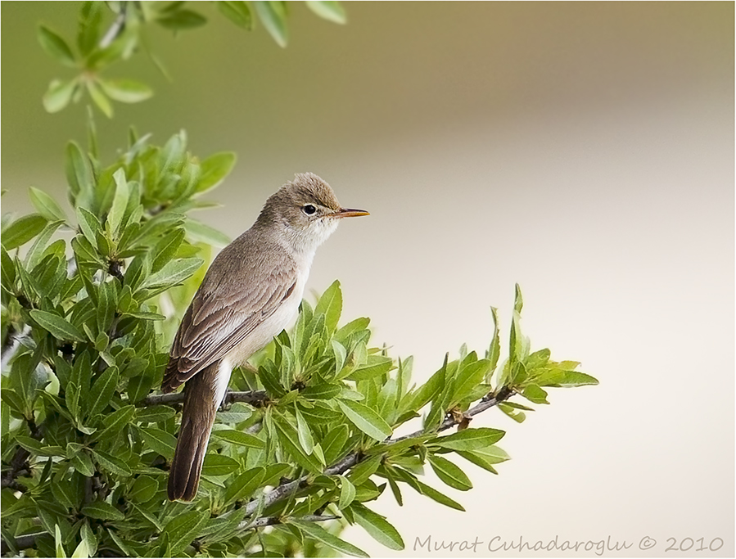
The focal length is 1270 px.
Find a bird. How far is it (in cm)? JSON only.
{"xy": [245, 310], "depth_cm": 42.2}
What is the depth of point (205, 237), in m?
0.44
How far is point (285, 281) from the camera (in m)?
0.45
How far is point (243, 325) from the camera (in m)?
0.42
